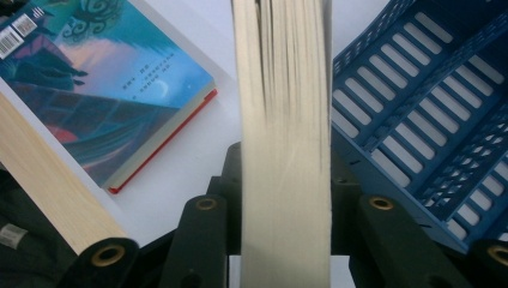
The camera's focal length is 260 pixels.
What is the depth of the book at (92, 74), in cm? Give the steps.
Actual size ≈ 16.7 cm
Edge pixels: (44, 123), (149, 19)
Size in pixels = √((149 − 44)² + (123 − 19)²) = 148 px
Distance = focal length × actual size / size in pixels = 260 × 16.7 / 148 = 29.3 cm
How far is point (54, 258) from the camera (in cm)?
38.7
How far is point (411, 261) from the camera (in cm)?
5.1
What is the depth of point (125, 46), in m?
0.30
